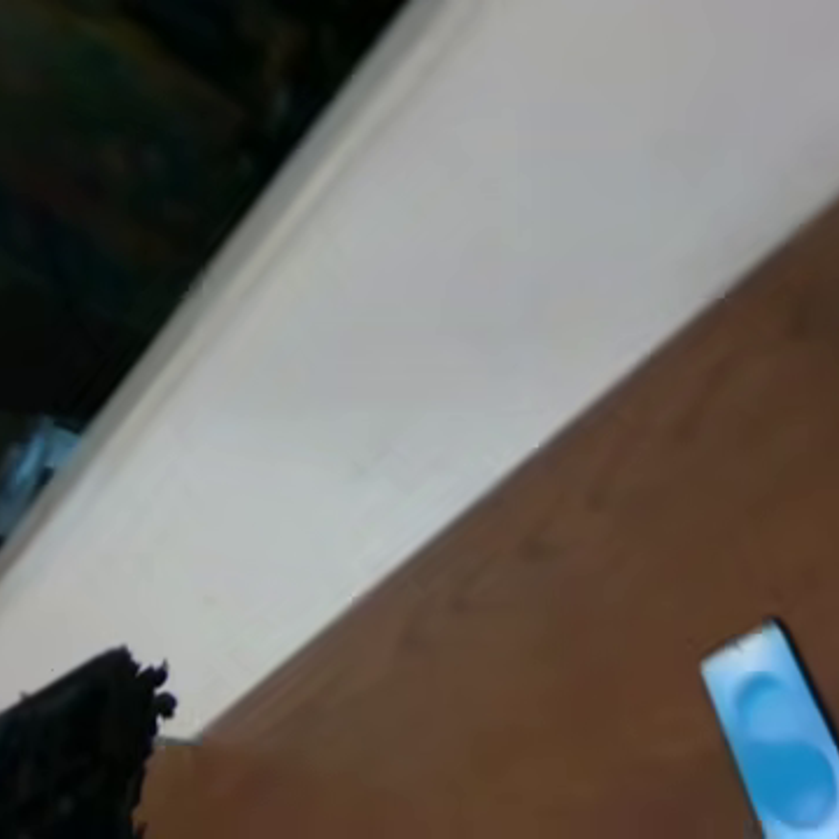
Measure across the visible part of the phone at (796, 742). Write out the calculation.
Real span ≈ 7.3 cm
Edges: (739, 771), (831, 726)
Span in the image = √((831 - 739)² + (771 - 726)²) = 102 px
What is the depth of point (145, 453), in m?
0.714
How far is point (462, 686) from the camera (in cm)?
76.8
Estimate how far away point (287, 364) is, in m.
0.676
